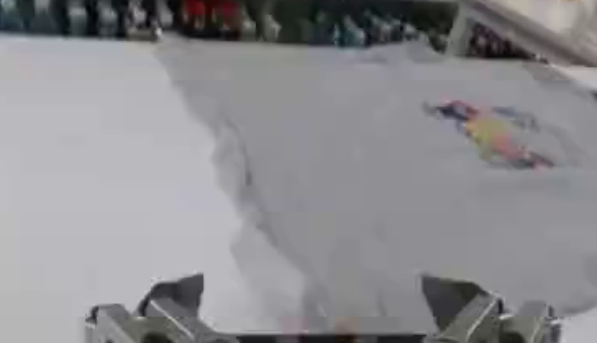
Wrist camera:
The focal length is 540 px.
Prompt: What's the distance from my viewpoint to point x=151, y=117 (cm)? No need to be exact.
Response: 47 cm

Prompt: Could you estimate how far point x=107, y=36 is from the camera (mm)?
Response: 1324 mm

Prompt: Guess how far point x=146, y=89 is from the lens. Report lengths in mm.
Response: 510 mm

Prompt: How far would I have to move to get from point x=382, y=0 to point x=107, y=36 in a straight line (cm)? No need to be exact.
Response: 87 cm

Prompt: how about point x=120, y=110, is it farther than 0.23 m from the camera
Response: yes

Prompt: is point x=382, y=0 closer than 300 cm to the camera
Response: yes

